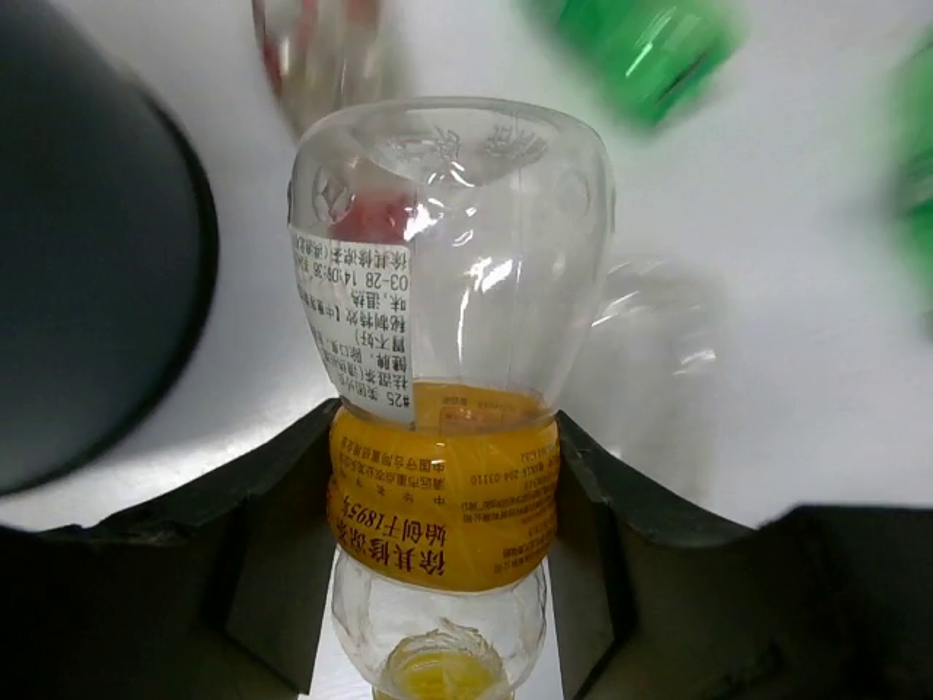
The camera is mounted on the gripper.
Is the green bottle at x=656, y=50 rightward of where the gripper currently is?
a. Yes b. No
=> a.
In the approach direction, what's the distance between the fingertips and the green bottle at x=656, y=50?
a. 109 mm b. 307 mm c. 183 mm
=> c.
